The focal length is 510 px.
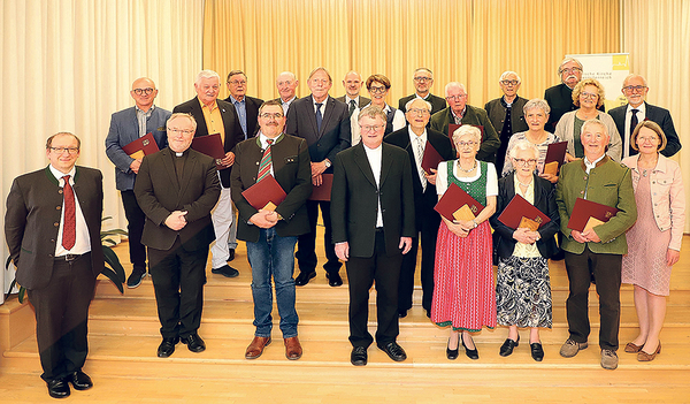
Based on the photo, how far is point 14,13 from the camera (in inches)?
140

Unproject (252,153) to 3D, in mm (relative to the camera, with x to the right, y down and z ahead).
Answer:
(-585, -305, 3221)

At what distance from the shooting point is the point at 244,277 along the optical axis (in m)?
4.16

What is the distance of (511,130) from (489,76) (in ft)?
11.2

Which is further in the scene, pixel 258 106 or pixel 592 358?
pixel 258 106

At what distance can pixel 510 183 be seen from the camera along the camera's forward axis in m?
3.15

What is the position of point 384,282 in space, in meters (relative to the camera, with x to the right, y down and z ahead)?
(0.25, 0.51, 3.20)

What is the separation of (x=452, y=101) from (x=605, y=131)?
3.93 ft

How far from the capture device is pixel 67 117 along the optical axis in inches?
178

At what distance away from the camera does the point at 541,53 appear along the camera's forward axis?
23.9 ft

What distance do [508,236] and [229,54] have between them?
224 inches

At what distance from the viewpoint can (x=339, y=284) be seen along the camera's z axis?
13.1 feet

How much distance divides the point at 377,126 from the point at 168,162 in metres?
1.32

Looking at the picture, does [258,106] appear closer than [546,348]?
No

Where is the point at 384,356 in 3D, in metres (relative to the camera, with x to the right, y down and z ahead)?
(0.26, 1.01, 3.35)

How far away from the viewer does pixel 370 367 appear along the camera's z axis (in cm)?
326

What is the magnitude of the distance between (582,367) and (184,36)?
240 inches

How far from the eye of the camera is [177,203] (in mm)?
3174

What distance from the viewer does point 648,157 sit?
3189 millimetres

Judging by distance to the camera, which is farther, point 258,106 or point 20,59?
point 258,106

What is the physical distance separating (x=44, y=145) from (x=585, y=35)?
6.89m
